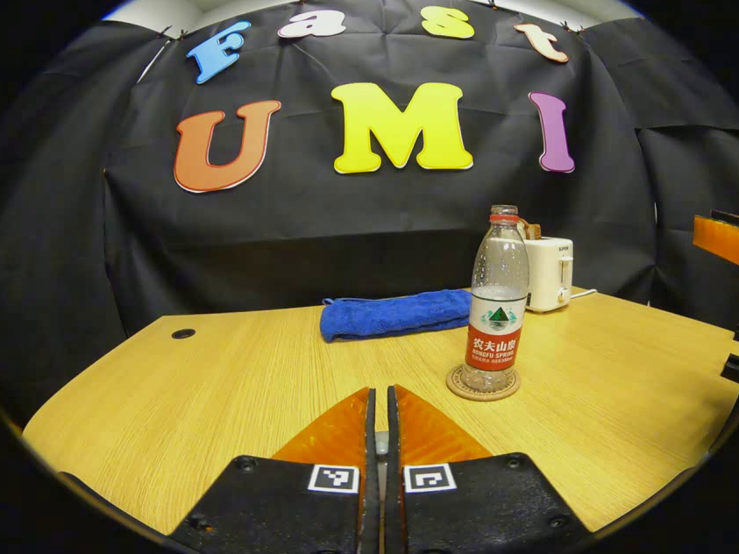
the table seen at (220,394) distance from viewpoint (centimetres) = 28
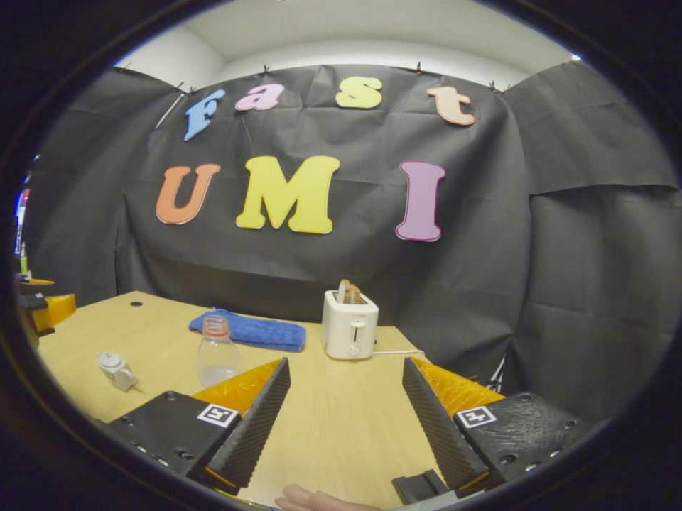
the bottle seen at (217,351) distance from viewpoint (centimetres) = 28
